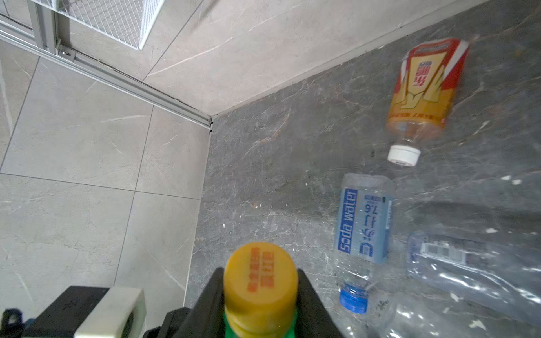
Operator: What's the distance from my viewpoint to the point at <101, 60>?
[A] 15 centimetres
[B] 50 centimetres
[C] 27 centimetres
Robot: [B]
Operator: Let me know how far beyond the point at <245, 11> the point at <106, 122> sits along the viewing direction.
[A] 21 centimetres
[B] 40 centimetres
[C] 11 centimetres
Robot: [A]
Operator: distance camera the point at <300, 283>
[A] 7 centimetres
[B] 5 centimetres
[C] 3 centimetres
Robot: [A]
